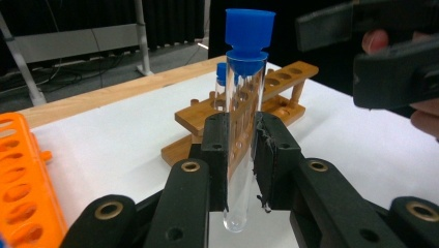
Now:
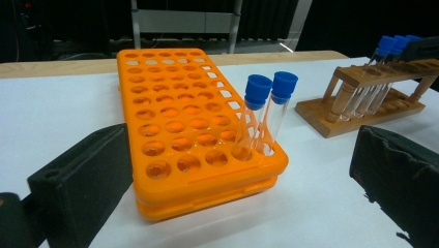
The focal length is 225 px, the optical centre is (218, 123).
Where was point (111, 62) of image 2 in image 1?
out of view
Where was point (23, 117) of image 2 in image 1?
out of view
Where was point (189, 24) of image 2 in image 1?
[89, 43]
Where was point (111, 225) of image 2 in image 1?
out of view
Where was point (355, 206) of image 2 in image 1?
out of view
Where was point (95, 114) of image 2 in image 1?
out of view
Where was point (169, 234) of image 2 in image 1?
out of view
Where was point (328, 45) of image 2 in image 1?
hidden
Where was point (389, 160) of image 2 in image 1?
on the gripper
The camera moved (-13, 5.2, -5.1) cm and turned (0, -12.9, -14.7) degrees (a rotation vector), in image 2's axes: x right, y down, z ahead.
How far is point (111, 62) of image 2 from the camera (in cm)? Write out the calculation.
Match in image 1: out of view, so can't triangulate
Depth by eye: about 41.2 cm
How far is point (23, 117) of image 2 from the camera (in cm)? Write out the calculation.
Match in image 1: out of view, so can't triangulate
Depth by eye: about 25.0 cm
